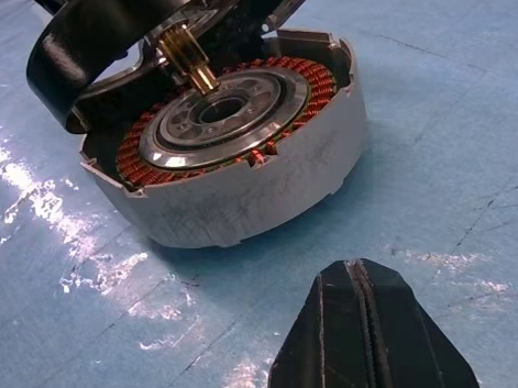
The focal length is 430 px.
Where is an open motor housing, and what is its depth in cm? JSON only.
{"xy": [235, 177], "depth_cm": 12.0}
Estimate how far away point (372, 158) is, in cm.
15.7
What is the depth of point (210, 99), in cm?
15.9
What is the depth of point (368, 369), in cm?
6.5
